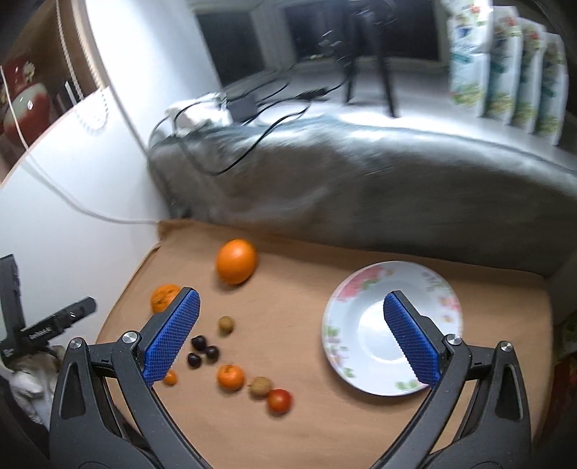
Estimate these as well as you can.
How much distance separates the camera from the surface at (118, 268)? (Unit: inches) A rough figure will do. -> Maybe 15 inches.
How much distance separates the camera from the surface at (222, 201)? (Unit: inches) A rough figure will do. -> Maybe 14 inches.
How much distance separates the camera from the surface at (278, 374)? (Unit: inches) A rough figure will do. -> Maybe 10 inches.
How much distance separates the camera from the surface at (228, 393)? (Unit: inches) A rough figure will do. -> Maybe 9 inches.
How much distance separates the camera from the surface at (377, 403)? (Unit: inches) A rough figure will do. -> Maybe 7 inches.
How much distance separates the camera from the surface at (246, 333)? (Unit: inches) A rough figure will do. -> Maybe 12 inches.
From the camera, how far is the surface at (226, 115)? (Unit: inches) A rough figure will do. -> Its depth is about 13 inches.
